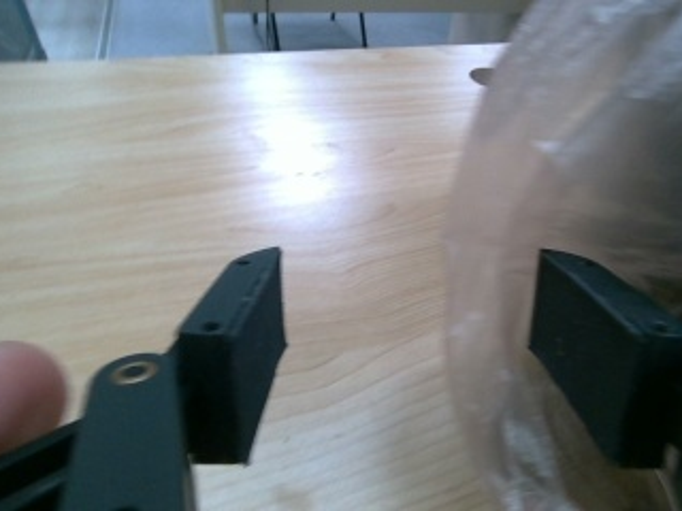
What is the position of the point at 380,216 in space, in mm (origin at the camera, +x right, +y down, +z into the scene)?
(24, -24, 278)

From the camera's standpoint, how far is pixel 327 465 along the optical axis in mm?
173

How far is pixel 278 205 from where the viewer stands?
0.28 m

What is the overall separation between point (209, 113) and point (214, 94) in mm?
32

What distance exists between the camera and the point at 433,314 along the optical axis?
226mm

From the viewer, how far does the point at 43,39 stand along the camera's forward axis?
6.241 feet

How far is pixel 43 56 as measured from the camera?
1629 mm

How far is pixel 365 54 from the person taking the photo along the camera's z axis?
457mm

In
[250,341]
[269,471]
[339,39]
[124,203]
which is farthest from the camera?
[339,39]

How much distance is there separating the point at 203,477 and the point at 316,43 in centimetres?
225.1

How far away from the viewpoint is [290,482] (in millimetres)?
168

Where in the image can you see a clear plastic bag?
[663,160]

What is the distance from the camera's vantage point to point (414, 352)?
0.688 ft

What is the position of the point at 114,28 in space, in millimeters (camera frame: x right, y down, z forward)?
(-980, -985, 2055)

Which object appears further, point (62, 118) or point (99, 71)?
point (99, 71)

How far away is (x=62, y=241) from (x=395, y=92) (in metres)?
0.28

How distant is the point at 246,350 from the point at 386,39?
244.0 cm

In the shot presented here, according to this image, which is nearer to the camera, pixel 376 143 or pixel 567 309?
pixel 567 309
